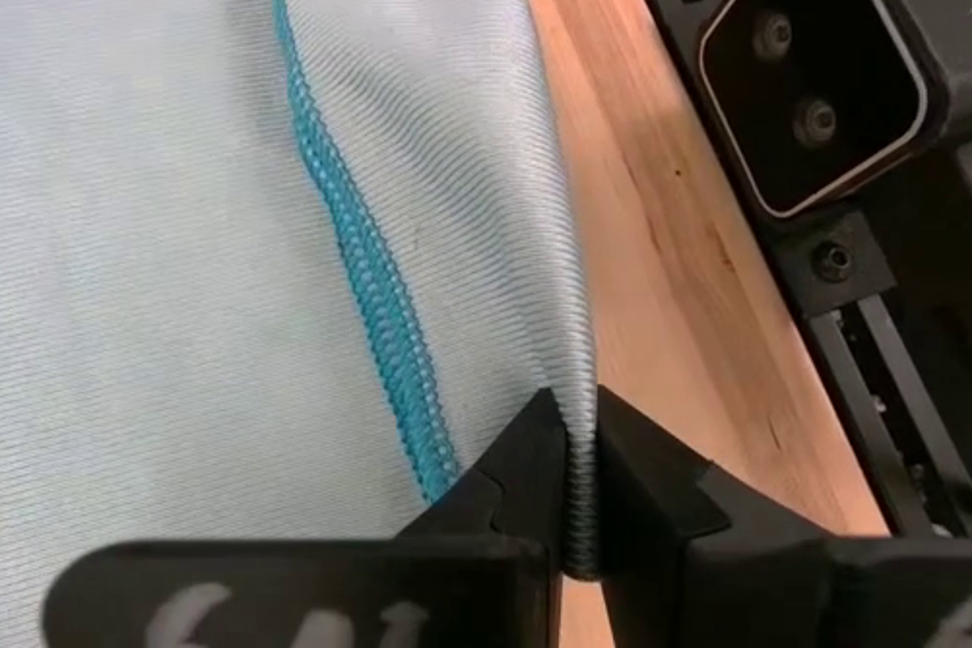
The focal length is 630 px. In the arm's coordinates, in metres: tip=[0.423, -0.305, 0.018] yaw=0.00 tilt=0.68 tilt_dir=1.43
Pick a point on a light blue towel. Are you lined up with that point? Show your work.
Light blue towel: at (191, 359)
Going straight down, the gripper lands at: (552, 426)
Offset right in the picture ≈ -0.070 m
Offset up in the picture ≈ 0.012 m
Picture right, in the arm's axes = (cos(yaw), sin(yaw)) = (cos(0.00), sin(0.00)) = (1.000, 0.000)
Picture up, in the arm's axes = (-sin(yaw), cos(yaw)) = (0.000, 1.000)
Move = offset right × picture right + offset up × picture up = -0.070 × (1.000, 0.000) + 0.012 × (0.000, 1.000) = (-0.070, 0.012) m
Target = tip + move = (0.423, -0.305) + (-0.070, 0.012) = (0.353, -0.293) m
Distance to move = √((-0.070)² + 0.012²) = 0.071 m
Lined up (within 0.02 m)? 0.071 ≥ 0.02, so no
